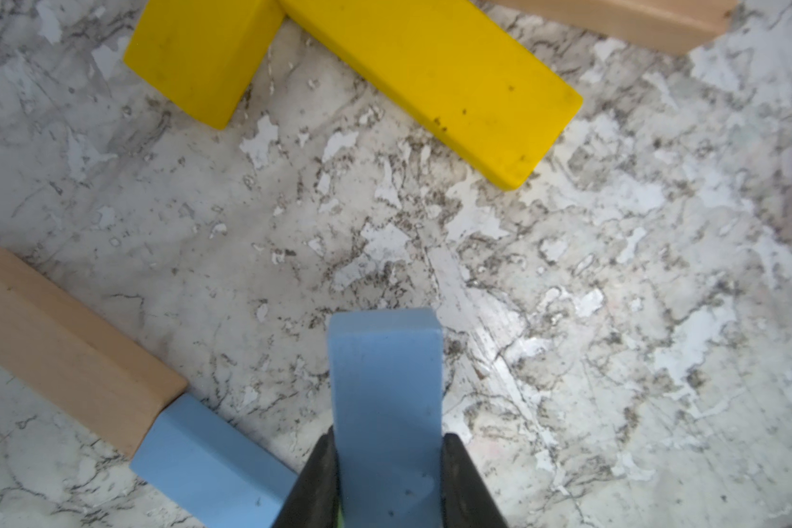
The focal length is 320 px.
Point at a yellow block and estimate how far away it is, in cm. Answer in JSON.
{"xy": [210, 23], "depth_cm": 9.5}
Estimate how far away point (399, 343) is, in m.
0.075
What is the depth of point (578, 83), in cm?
10.4
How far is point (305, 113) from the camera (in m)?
0.112
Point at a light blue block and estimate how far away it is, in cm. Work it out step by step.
Location: (384, 401)
Edges: (334, 428), (441, 420)
Size in the image = √((441 − 334)² + (428 − 420)²) = 107 px
Actual size ≈ 2.7 cm
Depth = focal length × actual size ÷ size in the image = 320 × 2.7 ÷ 107 = 8.1 cm
